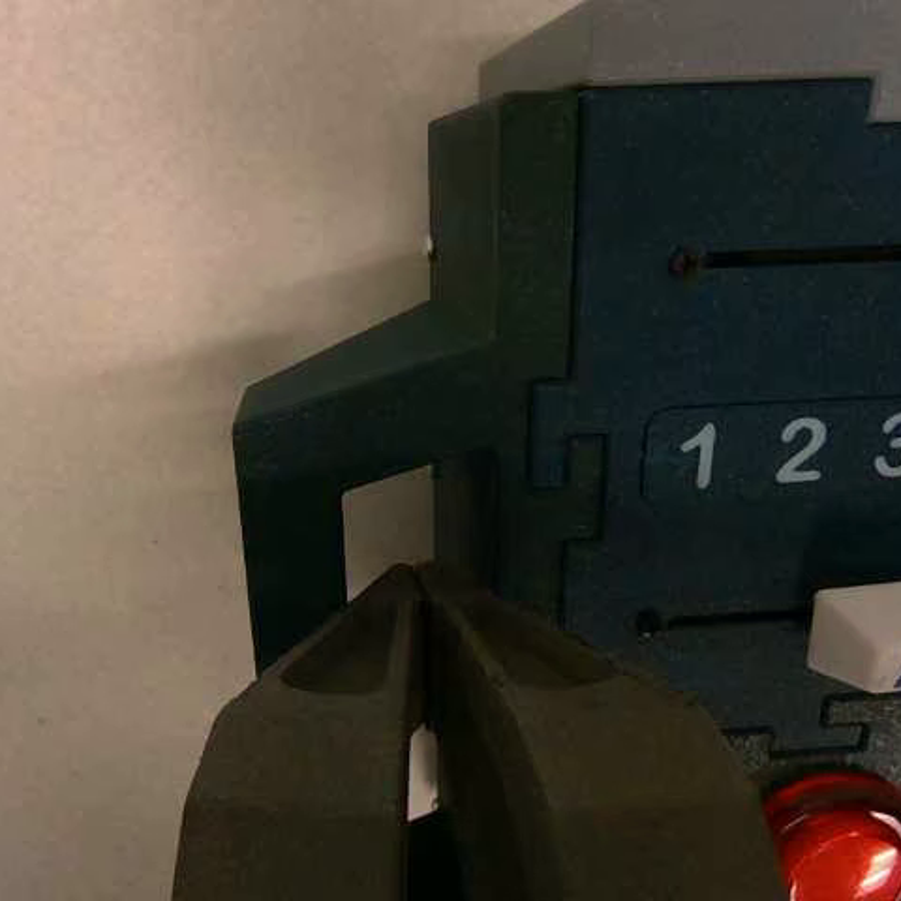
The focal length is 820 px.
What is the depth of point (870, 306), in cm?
10.2
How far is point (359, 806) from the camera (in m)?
0.070
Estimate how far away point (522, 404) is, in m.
0.106
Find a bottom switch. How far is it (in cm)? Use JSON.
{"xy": [890, 642], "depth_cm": 10.7}
